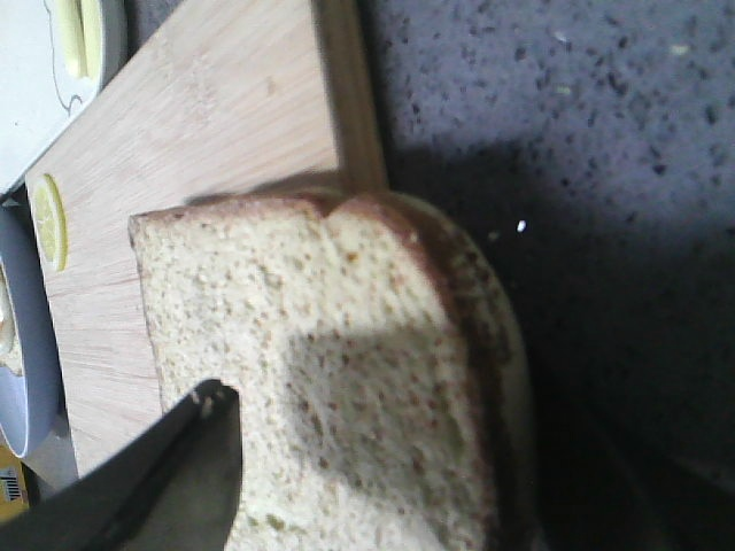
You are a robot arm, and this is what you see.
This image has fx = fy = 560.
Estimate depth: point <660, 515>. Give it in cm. 6.5
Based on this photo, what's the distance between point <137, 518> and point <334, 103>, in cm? 10.0
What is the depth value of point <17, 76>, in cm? 41.4
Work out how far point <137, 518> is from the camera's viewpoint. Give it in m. 0.071
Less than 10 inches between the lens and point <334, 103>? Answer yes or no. yes
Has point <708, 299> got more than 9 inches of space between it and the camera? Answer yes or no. no
